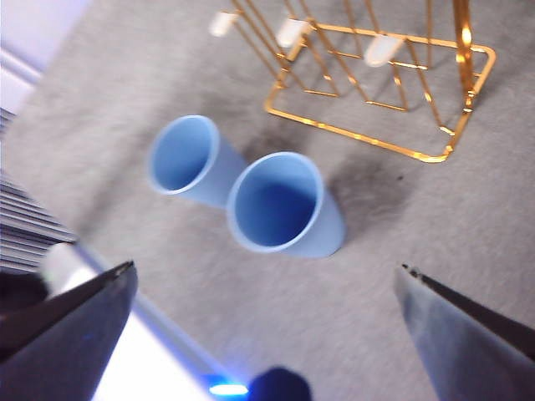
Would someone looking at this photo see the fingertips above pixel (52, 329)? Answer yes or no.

yes

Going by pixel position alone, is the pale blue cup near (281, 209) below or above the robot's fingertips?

above

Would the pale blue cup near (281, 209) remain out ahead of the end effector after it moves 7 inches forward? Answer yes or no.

yes

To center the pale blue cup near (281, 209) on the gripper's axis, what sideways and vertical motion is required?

right by 0.3 inches / down by 2.9 inches

